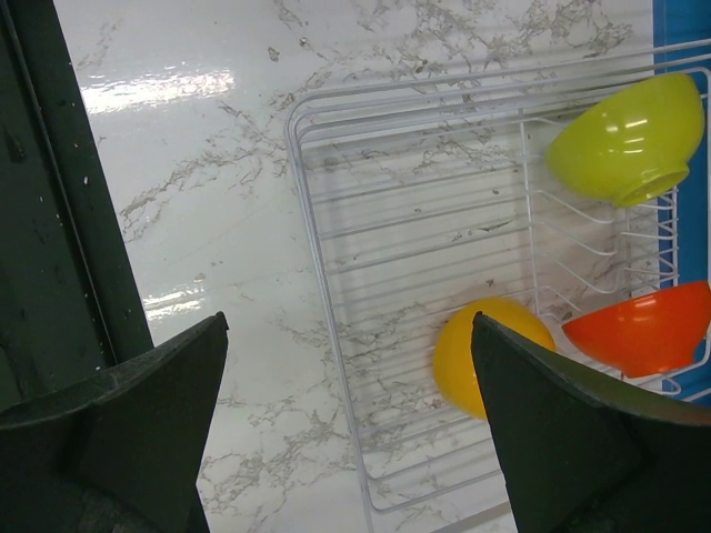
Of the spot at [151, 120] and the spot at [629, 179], the spot at [151, 120] is lower.
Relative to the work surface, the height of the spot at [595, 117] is 94 mm.
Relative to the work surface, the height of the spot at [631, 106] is 108 mm.
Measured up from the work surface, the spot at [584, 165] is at 84 mm.
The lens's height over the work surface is 358 mm.
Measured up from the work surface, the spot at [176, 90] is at 0 mm.
